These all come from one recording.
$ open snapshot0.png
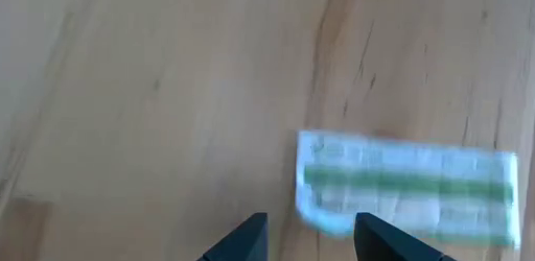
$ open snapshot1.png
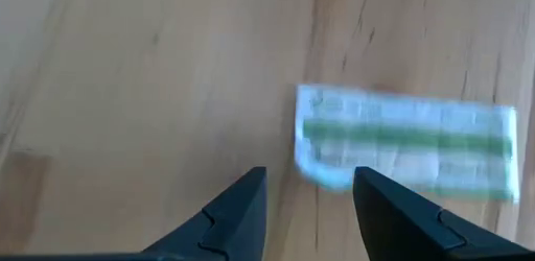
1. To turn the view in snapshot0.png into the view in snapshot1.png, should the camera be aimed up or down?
Down
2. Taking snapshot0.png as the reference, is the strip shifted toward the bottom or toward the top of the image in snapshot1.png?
Toward the top
